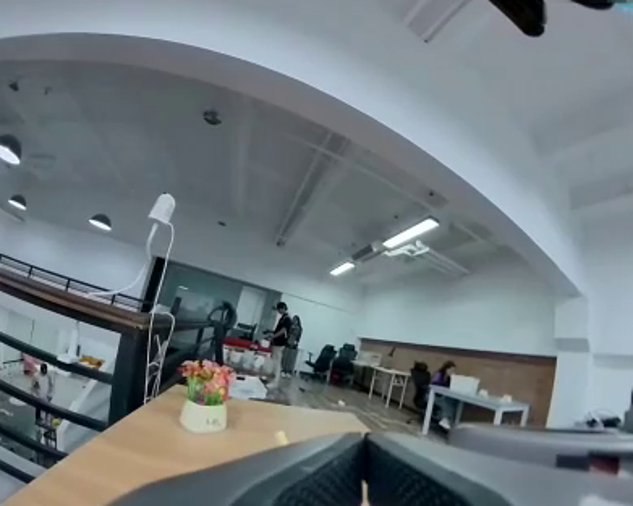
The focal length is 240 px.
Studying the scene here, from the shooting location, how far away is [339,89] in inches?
45.88

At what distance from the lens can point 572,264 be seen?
175.9 centimetres

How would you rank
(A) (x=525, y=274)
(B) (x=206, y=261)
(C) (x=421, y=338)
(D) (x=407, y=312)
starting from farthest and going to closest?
1. (B) (x=206, y=261)
2. (D) (x=407, y=312)
3. (C) (x=421, y=338)
4. (A) (x=525, y=274)

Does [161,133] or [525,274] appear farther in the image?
[161,133]

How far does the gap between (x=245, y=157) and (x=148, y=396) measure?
3698mm

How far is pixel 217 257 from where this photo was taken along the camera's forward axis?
18.277ft

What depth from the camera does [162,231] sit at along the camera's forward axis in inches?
208.15

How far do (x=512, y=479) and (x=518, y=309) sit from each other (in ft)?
12.756

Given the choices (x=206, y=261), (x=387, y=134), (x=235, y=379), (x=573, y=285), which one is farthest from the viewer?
(x=206, y=261)

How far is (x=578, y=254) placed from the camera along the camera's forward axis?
190.9 centimetres

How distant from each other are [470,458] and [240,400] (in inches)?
40.90

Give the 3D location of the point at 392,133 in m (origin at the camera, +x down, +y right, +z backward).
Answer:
(-0.637, 0.371, -1.216)

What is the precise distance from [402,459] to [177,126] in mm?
4383

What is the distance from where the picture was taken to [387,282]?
584.0 centimetres

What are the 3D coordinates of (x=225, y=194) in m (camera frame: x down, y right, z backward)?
(-1.197, -1.810, -4.960)

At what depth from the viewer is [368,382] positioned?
488.2cm

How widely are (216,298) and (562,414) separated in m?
6.498

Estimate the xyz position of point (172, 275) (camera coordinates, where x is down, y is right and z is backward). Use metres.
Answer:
(0.401, -3.340, -5.399)

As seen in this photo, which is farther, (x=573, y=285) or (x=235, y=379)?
(x=573, y=285)

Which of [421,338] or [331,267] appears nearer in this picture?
[421,338]

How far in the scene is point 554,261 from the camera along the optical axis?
1.581 metres

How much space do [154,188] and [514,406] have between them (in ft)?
24.379

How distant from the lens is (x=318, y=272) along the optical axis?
603.1cm
